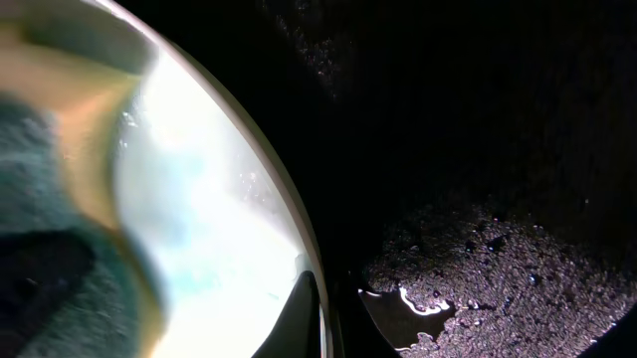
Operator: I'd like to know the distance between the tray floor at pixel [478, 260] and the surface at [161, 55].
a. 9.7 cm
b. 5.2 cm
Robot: a
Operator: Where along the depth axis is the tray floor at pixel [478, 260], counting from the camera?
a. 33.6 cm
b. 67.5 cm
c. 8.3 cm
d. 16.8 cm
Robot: c
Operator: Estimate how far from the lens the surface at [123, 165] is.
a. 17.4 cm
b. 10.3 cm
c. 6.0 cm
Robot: b
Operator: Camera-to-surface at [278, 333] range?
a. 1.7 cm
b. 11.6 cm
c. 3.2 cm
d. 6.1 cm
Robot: d
